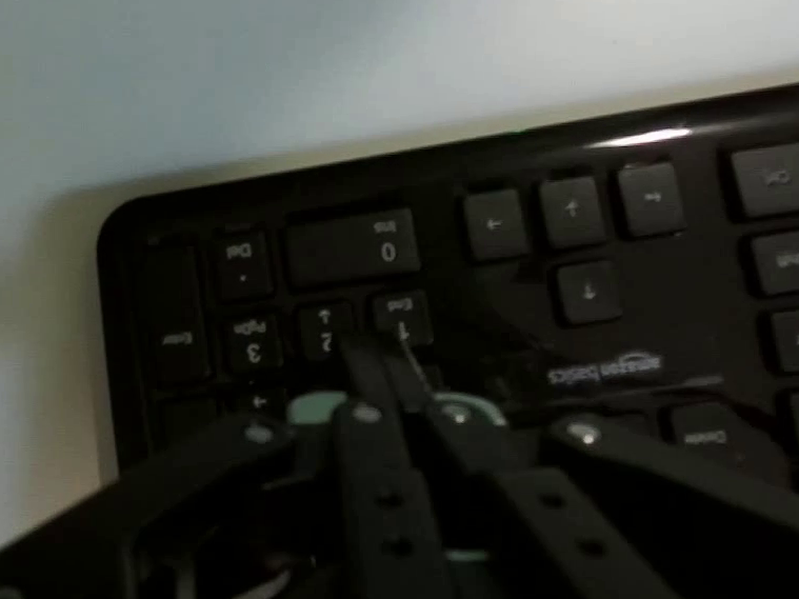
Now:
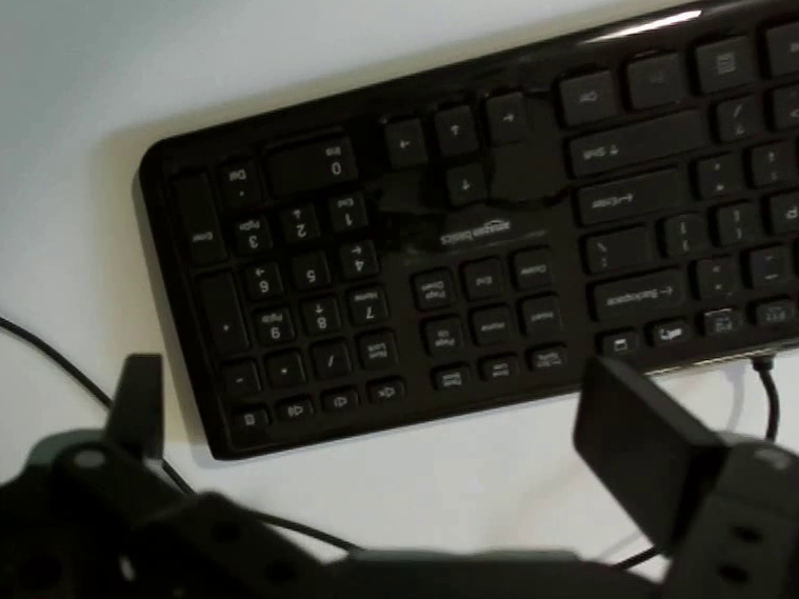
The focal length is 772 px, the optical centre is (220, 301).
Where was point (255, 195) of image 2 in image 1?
[263, 282]
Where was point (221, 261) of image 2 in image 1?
[201, 381]
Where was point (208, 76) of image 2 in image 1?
[213, 125]
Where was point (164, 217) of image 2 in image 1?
[124, 306]
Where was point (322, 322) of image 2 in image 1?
hidden
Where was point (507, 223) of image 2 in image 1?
[656, 360]
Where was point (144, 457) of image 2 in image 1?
on the gripper
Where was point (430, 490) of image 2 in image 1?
out of view
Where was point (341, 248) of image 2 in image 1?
hidden
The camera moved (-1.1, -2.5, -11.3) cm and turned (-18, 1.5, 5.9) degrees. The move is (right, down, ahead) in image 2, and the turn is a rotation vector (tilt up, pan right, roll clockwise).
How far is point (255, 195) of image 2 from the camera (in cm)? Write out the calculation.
Match in image 1: (263, 282)
Lens distortion: small
Corrected for the turn = (263, 282) rotated by (18, -1.5, -5.9) degrees = (229, 26)
Shift in y = 26 - 195 = -169 px
Pixels from centre = 26 - 301 = -275 px
Depth = (focal length · move down - pixels from centre · move ahead) / shift = (772 · (-2.5) - (-275) · (-11.3)) / (-169) = (-1930 - 3107.5) / (-169) = -5037.5 / (-169) = 29.8 cm
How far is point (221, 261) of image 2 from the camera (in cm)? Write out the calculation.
Match in image 1: (201, 381)
Lens distortion: small
Corrected for the turn = (201, 381) rotated by (18, -1.5, -5.9) degrees = (176, 139)
Shift in y = 139 - 261 = -122 px
Pixels from centre = 139 - 301 = -162 px
Depth = (focal length · move down - pixels from centre · move ahead) / shift = (772 · (-2.5) - (-162) · (-11.3)) / (-122) = (-1930 - 1830.6) / (-122) = -3760.6 / (-122) = 30.8 cm
